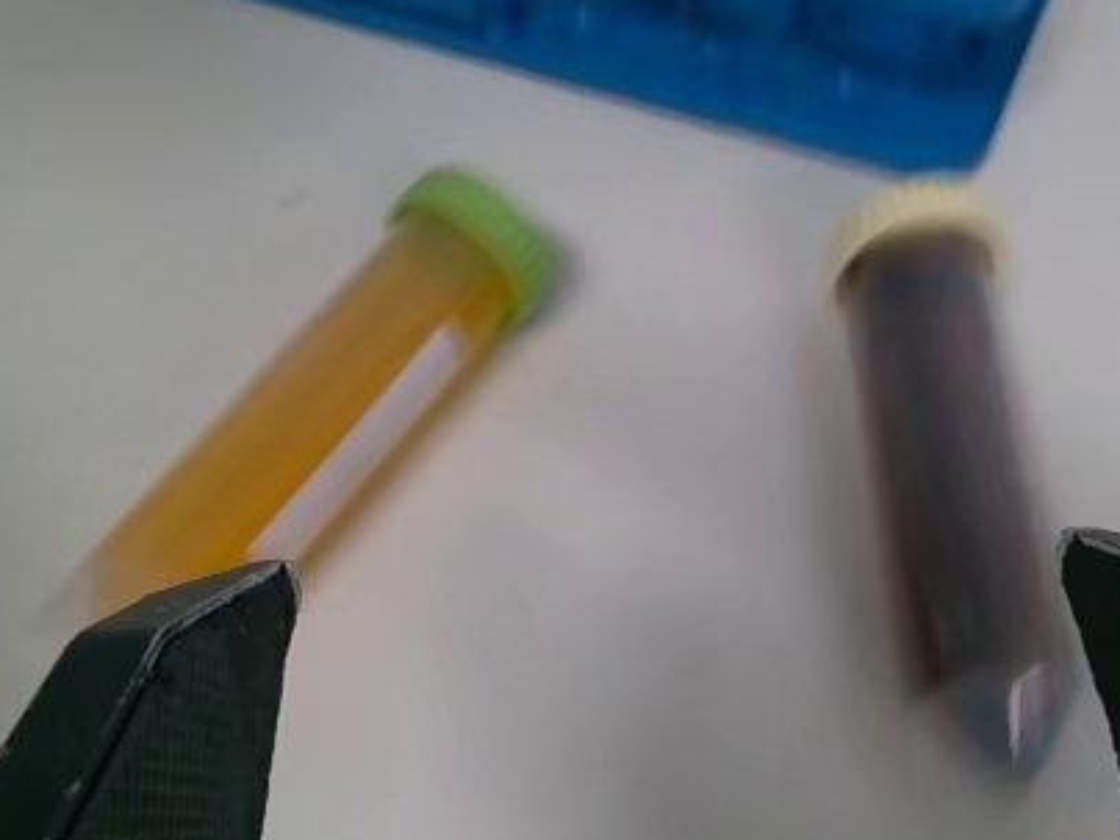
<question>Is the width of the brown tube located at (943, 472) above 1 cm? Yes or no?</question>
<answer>yes</answer>
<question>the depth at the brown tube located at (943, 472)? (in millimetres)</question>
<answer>approx. 189 mm</answer>
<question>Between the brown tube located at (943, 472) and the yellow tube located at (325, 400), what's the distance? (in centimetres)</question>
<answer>approx. 11.3 cm</answer>
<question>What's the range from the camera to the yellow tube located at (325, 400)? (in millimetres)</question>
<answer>approx. 205 mm</answer>
